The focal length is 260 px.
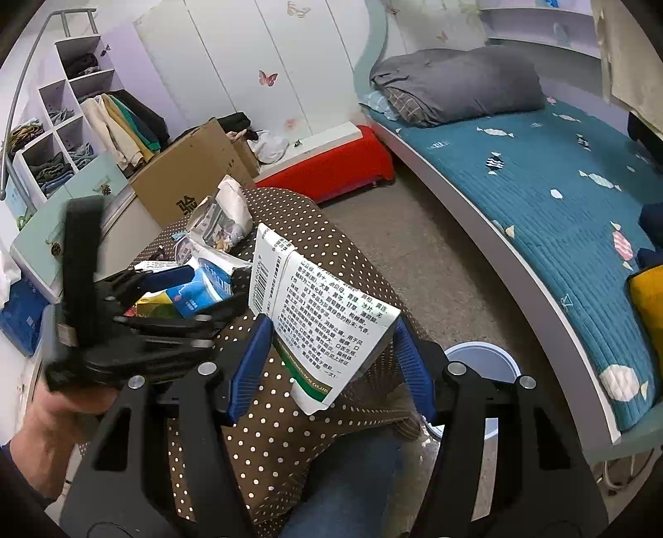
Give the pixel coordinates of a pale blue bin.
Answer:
(485, 364)

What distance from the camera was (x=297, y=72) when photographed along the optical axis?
1.292 m

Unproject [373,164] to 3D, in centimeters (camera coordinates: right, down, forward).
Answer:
(23.5, -52.9, 142.5)

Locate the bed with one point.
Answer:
(560, 199)

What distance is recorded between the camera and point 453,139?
0.871 metres

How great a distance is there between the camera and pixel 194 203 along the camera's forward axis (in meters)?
1.036

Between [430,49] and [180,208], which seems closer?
[180,208]

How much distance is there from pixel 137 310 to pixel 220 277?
0.121m

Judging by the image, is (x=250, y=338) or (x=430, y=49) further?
(x=430, y=49)

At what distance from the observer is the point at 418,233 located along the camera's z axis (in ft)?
3.882

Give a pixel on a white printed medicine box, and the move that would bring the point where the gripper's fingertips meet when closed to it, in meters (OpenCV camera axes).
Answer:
(323, 323), offset (-0.005, -0.010, -0.031)

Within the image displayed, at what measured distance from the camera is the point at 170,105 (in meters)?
1.188

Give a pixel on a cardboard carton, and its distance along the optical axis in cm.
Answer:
(187, 182), 96.2 cm

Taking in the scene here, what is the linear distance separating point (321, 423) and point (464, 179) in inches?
29.93

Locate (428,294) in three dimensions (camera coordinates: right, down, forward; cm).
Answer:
(37.3, 15.4, 95.2)

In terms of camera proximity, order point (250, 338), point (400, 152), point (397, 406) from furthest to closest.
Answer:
point (400, 152), point (397, 406), point (250, 338)

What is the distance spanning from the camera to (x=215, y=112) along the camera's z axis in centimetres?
134.8

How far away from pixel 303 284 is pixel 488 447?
83.8 centimetres

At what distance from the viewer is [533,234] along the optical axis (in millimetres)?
456

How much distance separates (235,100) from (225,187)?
4.672 ft

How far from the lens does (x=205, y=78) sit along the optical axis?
1.179m
